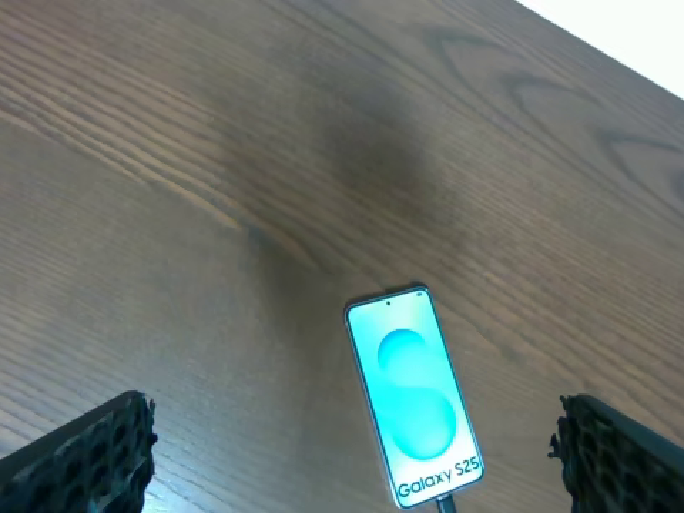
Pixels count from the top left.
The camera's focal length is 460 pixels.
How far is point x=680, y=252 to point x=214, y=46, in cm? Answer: 46.6
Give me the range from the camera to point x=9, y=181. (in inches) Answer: 12.6
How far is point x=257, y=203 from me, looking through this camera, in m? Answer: 0.355
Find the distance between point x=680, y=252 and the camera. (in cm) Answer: 43.4
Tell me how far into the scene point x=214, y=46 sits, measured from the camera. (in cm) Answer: 38.2
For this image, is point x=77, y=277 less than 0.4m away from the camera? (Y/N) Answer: Y
